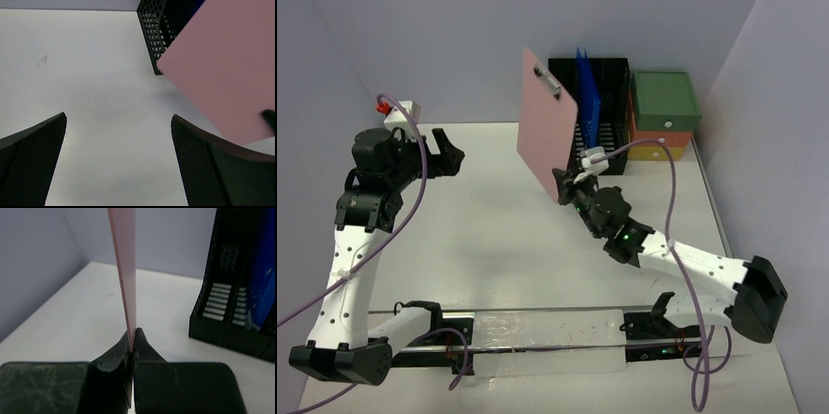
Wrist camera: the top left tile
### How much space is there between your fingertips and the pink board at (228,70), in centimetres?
21.2 centimetres from the fingertips.

